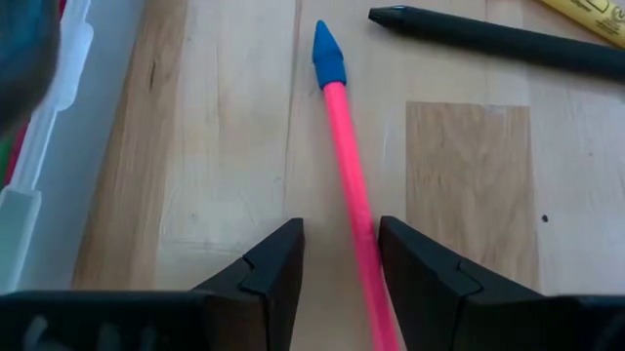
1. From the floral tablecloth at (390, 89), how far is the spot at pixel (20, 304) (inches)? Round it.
Not visible.
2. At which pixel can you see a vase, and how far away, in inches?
No vase in this image.
